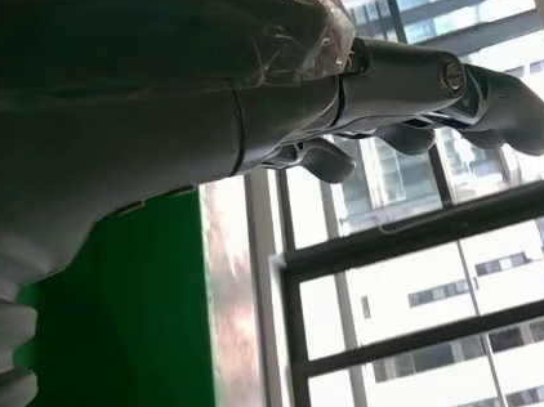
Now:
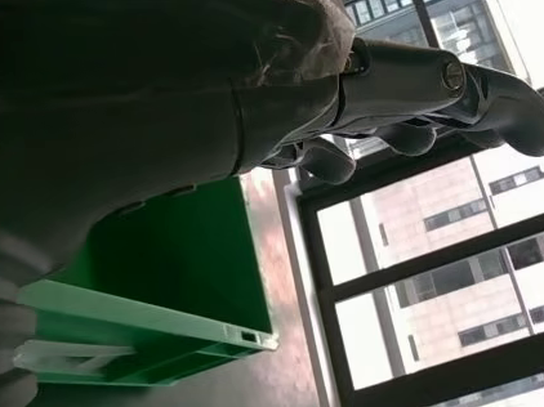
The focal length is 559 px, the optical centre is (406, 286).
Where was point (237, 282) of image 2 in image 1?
[188, 382]
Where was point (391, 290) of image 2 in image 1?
[368, 366]
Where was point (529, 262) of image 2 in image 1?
[510, 345]
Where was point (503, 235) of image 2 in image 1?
[485, 321]
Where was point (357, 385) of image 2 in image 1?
out of view
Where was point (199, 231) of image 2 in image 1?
[155, 323]
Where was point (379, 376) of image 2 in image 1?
out of view
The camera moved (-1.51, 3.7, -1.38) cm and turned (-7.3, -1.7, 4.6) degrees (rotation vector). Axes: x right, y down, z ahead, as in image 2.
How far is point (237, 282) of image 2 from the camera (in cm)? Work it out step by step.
Match in image 1: (188, 382)
Lens distortion: small
With the camera's turn undone = (188, 382) rotated by (7.3, 1.7, -4.6) degrees = (215, 325)
Shift in y = 325 − 282 = 43 px
Pixels from centre = 325 − 286 = 39 px
Depth = (focal length × move down − pixels from centre × move ahead) / shift = (559 × 3.7 − 39 × (-1.38)) / 43 = (2068.3 − (-53.82)) / 43 = 2122.12 / 43 = 49.4 cm
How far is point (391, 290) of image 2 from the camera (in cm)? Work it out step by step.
Match in image 1: (368, 366)
Lens distortion: small
With the camera's turn undone = (368, 366) rotated by (7.3, 1.7, -4.6) degrees = (389, 296)
Shift in y = 296 − 290 = 6 px, too small to triangulate
Depth ≈ 280.3 cm
